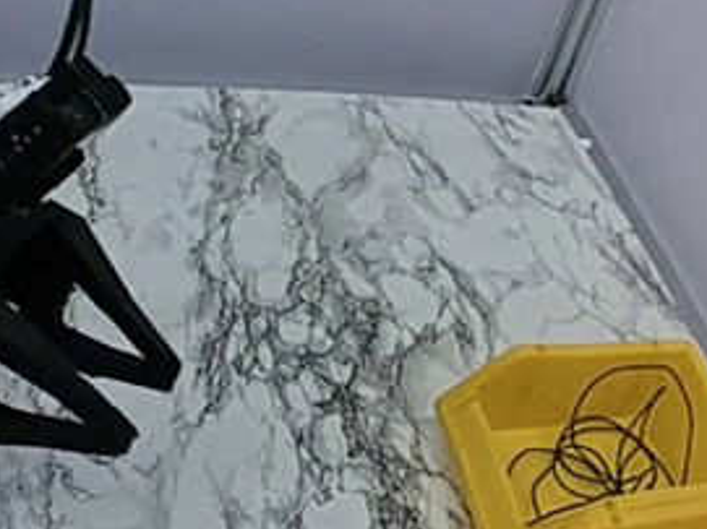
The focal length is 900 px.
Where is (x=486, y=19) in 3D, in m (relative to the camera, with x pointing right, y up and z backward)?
(0.139, 0.254, -0.907)

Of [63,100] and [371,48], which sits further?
[371,48]

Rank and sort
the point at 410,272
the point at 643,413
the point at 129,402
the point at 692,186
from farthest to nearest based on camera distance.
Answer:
the point at 692,186, the point at 410,272, the point at 643,413, the point at 129,402

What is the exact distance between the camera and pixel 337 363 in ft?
1.989

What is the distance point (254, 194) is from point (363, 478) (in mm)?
264

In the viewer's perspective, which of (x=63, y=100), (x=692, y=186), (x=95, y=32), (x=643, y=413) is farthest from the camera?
(x=95, y=32)

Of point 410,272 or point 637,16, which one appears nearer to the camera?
point 410,272

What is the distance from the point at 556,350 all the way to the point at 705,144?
0.311 meters

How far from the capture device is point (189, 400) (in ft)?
1.824

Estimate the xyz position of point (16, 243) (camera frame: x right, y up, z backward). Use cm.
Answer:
(-12.6, 0.8, -32.2)

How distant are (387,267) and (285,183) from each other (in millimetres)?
114

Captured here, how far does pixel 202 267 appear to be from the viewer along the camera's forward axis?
2.101 feet

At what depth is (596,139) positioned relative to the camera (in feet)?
2.967

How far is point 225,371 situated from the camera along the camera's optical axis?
1.901ft

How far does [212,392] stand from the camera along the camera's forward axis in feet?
1.852

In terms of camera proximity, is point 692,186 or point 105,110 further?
point 692,186

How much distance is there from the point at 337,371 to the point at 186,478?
13.4 cm

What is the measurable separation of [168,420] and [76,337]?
201 millimetres

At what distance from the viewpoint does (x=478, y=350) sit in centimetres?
64.4

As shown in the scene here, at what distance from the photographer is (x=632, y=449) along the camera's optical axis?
60.3cm

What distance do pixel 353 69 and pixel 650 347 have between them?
1.554ft

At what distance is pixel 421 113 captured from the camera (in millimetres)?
850

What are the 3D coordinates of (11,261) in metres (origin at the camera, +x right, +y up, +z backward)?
(-0.130, 0.001, -0.325)
